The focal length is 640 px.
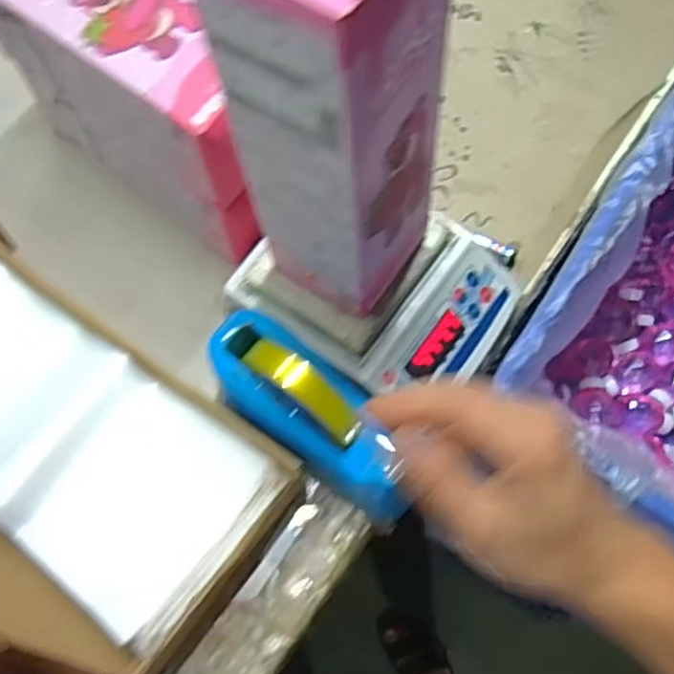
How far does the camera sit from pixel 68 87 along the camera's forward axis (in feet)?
1.98

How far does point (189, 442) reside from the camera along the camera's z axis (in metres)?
0.56

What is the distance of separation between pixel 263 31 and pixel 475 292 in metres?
0.33

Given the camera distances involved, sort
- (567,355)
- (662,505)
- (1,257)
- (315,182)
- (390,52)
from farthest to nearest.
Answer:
1. (567,355)
2. (1,257)
3. (662,505)
4. (315,182)
5. (390,52)

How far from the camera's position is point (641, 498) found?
46.3 centimetres

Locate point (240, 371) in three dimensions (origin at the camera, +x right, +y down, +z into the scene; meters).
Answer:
(-0.077, 0.030, 0.511)

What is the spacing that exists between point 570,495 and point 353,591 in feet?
3.28

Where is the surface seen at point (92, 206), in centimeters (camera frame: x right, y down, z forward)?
(-27.7, -14.2, 74.3)

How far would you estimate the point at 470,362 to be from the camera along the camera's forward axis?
0.59 meters

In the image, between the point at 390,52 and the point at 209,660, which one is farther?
the point at 209,660

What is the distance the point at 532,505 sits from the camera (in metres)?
0.26

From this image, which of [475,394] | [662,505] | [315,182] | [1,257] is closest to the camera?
[475,394]

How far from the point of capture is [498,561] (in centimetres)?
26.2

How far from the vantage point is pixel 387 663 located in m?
1.12

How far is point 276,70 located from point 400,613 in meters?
1.04

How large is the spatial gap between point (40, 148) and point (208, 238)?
25.3 cm

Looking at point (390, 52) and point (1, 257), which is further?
point (1, 257)

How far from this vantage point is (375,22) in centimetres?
32.0

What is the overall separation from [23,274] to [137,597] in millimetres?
321

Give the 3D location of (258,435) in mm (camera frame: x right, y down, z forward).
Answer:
(-67, 86, 539)

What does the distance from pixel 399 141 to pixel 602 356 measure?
1.612 feet

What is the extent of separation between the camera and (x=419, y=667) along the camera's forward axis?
3.649ft
